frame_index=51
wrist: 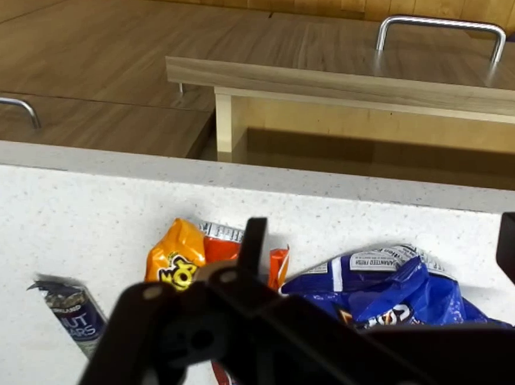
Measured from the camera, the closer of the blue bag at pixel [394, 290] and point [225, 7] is the blue bag at pixel [394, 290].
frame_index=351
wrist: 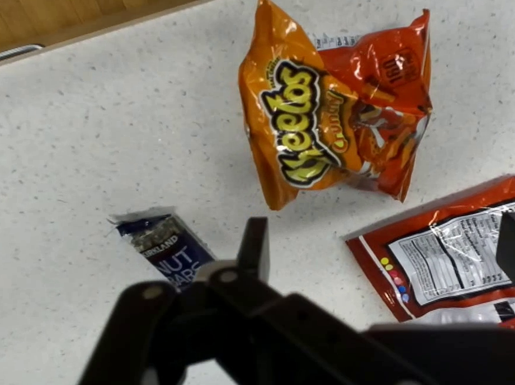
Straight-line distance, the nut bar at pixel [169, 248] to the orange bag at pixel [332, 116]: 15 cm.
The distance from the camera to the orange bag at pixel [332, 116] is 21 cm.
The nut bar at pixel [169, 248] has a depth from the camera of 30 cm.
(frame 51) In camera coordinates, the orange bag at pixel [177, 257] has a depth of 31 cm.
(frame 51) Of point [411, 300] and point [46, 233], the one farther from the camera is point [46, 233].
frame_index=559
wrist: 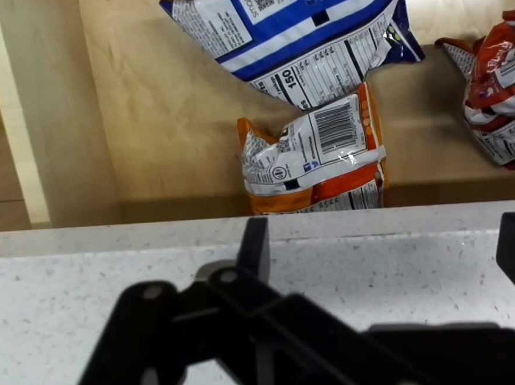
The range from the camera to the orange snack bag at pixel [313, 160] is 28 cm.
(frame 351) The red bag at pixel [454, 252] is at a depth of 28 cm.
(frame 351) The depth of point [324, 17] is 23 cm.
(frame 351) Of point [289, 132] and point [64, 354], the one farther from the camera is point [64, 354].
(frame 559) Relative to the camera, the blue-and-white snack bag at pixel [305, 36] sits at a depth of 25 cm.
